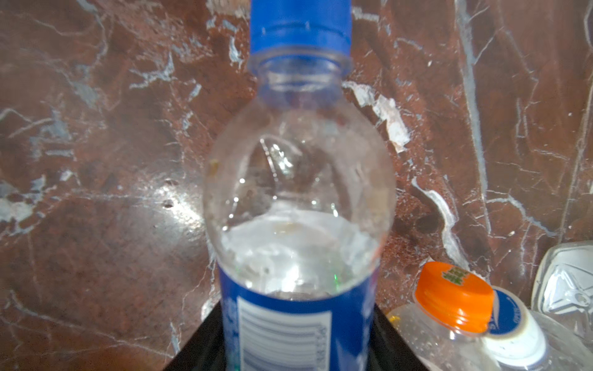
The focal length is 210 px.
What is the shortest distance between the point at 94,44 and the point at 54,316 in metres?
0.120

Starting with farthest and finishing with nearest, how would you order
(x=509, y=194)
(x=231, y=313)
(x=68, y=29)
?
(x=509, y=194) → (x=68, y=29) → (x=231, y=313)

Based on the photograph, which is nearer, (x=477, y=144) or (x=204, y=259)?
(x=204, y=259)

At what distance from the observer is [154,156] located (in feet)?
0.317

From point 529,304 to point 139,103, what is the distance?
0.978ft

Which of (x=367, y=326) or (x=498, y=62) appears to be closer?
(x=367, y=326)

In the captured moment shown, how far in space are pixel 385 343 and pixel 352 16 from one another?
0.130 meters

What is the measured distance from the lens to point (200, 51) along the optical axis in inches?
3.66

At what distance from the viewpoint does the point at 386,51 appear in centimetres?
10.9

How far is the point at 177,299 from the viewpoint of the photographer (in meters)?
0.111

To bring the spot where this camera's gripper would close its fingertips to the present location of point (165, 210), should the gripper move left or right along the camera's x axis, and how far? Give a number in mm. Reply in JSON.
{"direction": "left", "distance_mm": 63}

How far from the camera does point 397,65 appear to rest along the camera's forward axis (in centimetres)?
11.2

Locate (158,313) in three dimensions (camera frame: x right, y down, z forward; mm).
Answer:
(-73, 64, 110)

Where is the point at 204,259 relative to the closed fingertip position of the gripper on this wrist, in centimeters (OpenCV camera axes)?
(-4.7, -1.4, 1.6)

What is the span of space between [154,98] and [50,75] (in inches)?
1.49

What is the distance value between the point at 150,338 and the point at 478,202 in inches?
8.43

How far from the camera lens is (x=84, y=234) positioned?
0.317 ft

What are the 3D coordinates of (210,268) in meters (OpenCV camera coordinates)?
(-0.046, 0.042, 0.111)

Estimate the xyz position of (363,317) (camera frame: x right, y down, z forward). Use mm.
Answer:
(21, 39, 65)

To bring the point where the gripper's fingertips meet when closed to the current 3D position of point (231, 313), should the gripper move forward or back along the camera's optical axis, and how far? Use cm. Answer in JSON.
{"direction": "back", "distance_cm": 3.2}

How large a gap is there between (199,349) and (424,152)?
0.457 feet

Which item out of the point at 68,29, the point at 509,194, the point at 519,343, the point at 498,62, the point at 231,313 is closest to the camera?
the point at 231,313

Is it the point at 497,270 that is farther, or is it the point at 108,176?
the point at 497,270

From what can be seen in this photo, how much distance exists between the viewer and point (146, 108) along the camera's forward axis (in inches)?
3.64

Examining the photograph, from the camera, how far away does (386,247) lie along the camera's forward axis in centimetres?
13.1

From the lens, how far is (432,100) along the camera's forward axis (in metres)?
0.120

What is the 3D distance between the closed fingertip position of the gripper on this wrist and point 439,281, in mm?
70
